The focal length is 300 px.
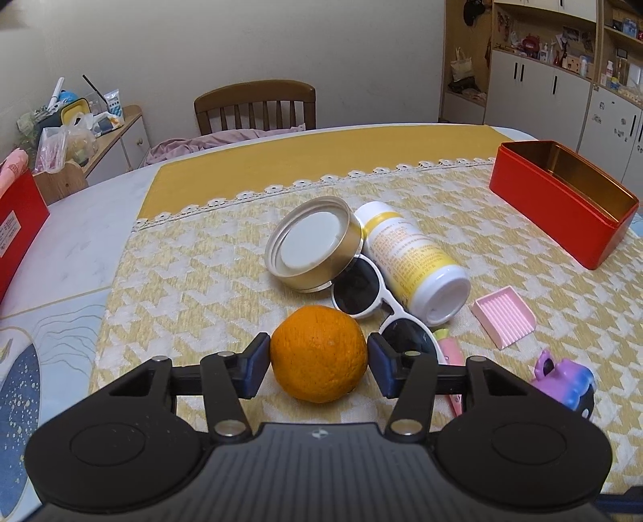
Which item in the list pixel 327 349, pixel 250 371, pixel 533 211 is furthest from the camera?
pixel 533 211

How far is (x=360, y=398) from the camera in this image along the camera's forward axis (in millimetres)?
167

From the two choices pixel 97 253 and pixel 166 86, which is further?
pixel 166 86

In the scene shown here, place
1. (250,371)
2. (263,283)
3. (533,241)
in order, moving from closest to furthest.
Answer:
(250,371), (263,283), (533,241)

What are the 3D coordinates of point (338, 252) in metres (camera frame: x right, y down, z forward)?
(0.013, -0.011, 0.200)

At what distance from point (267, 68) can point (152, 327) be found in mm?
1055

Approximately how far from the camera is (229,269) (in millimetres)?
253

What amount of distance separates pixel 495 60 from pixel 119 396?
284.8 cm

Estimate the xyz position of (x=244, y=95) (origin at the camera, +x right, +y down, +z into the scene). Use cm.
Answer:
(-25.9, -60.3, 90.5)

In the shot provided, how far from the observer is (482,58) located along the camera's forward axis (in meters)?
2.038

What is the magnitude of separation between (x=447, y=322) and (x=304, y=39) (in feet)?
3.668

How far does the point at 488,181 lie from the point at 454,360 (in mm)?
299

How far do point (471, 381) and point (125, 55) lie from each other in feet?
4.018

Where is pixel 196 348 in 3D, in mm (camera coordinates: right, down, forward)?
(-86, 57, 196)

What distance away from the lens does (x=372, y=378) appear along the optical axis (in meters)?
0.175

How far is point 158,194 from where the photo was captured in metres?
0.368

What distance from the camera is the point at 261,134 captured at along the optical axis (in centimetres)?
85.2

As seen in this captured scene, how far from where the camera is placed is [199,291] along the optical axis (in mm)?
236

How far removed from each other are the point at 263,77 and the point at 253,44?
14.1 cm

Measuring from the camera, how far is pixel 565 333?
0.180m

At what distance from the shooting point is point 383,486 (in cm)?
4.3

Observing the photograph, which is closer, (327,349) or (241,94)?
(327,349)

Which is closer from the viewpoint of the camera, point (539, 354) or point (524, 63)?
point (539, 354)
